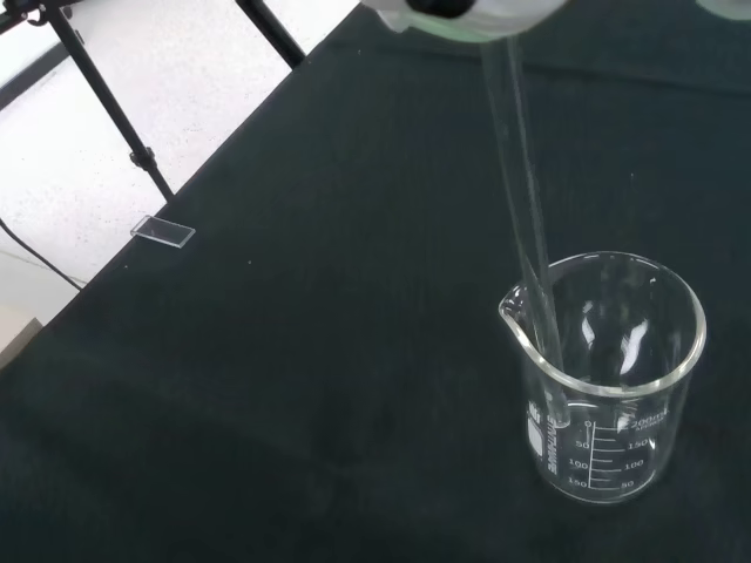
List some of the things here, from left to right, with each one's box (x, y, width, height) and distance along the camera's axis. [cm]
1. cardboard box: [0, 304, 42, 65]; 46.2 cm
2. clear glass beaker: [499, 252, 207, 251]; 27.3 cm

